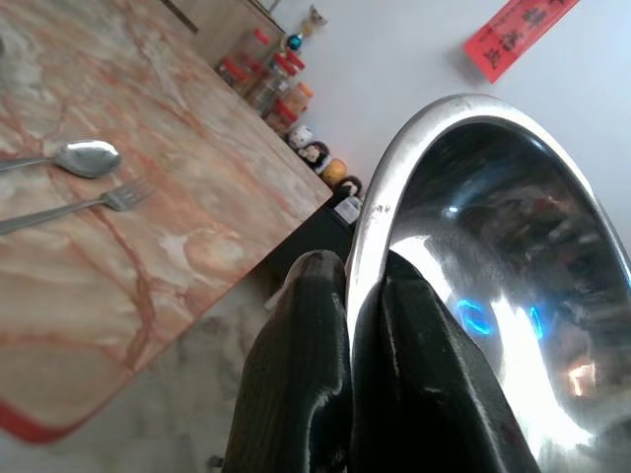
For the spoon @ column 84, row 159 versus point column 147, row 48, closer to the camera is the spoon @ column 84, row 159.
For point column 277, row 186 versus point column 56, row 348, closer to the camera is point column 56, row 348.
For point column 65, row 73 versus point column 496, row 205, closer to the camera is point column 496, row 205.
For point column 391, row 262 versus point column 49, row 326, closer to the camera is point column 391, row 262.
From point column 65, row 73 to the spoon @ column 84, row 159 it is 187 mm.
